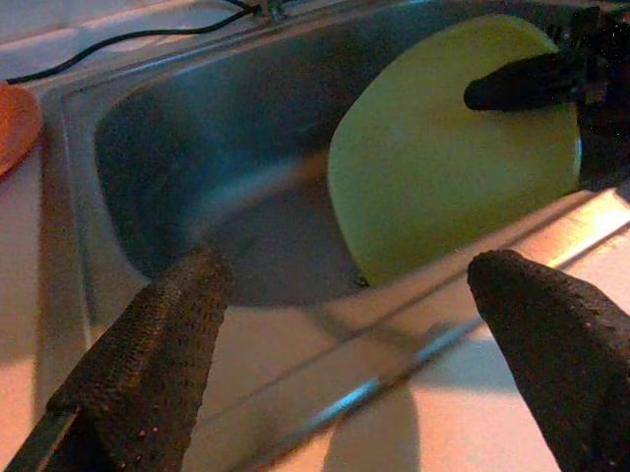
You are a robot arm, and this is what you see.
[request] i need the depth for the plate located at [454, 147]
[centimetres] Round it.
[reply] 25
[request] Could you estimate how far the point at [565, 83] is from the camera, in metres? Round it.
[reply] 0.19
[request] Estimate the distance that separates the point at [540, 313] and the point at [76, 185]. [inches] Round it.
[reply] 10
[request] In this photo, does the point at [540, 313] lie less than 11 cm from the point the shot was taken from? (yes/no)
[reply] yes
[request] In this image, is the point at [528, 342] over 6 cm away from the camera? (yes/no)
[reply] yes
